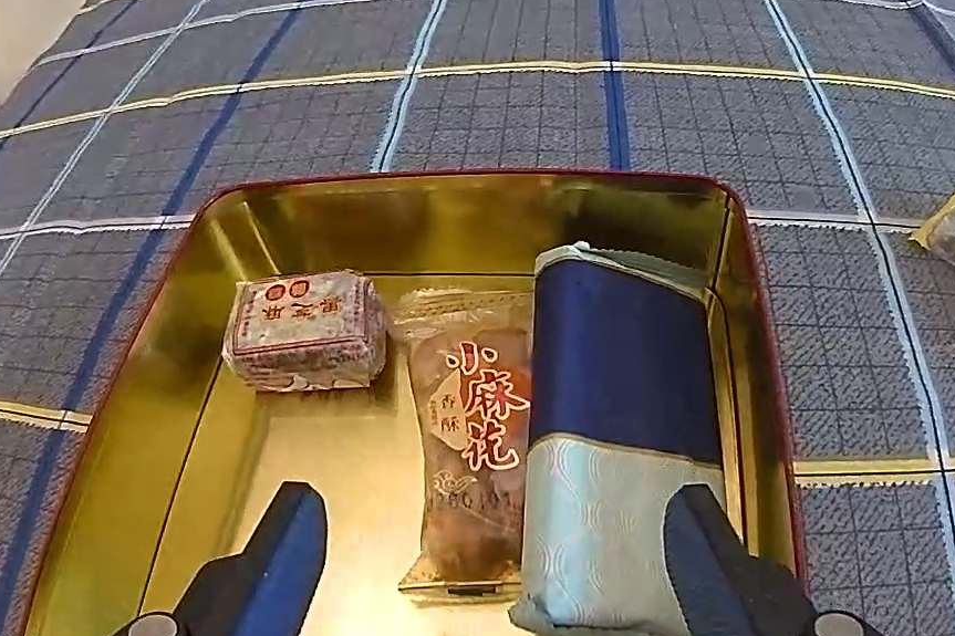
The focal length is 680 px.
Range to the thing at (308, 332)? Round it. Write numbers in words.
twenty-one centimetres
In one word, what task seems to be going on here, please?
Packing
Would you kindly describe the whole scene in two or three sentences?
A gold-coloured metal box with a reddish rim sits on a grey checked cloth with blue, white and yellow lines. Inside it are a small wrapped item with red print, a clear packet with Chinese characters on it, and a dark blue and pale blue package. Two dark gripper fingers reach in from the bottom of the view.
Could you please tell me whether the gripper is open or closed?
It is open.
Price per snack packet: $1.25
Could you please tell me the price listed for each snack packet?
Each snack packet is listed at $1.25.
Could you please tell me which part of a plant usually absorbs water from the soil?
The roots
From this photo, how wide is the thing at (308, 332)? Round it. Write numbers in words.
four centimetres
